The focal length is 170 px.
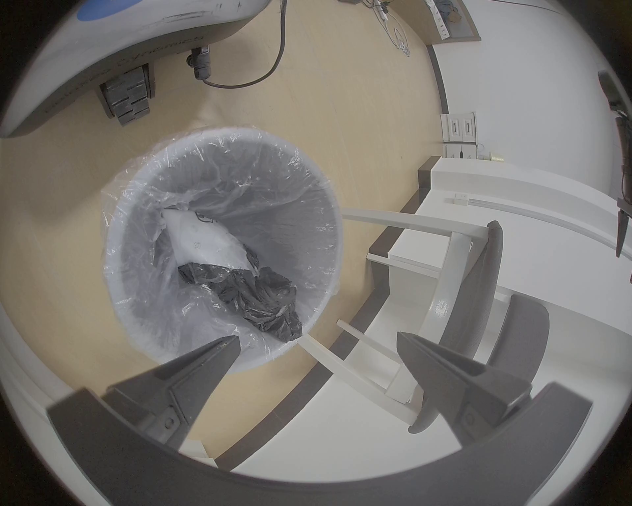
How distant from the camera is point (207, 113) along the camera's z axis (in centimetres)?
23.5

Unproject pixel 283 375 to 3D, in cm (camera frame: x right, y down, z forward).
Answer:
(-12.6, 46.7, 56.7)

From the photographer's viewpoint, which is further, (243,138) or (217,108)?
(217,108)

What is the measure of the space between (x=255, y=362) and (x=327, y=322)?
1.808 feet

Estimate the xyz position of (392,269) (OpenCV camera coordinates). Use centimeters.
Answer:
(33.7, 6.7, 71.2)

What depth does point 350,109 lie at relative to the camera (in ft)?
1.58

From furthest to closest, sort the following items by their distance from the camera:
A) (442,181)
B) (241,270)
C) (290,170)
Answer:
(442,181), (241,270), (290,170)

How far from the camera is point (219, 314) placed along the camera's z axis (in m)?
0.18

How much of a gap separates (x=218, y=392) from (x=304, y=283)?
0.50m

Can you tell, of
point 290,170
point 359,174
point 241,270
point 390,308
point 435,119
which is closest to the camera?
point 290,170

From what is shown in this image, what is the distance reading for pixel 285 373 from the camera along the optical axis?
576 mm

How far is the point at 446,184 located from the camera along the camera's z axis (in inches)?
37.57

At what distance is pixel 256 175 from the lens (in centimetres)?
15.6

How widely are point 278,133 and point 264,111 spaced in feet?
0.20

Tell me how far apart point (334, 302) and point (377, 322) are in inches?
10.74

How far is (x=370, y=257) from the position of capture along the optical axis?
747 mm

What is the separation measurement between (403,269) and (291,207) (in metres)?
0.61

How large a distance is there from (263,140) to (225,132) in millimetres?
31

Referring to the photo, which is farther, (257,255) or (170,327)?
(257,255)

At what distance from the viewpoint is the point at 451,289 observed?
0.23 meters

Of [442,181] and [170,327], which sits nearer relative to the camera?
[170,327]

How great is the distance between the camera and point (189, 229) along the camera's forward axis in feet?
0.54

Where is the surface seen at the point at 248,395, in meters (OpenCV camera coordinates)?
(-0.236, 0.493, 0.466)
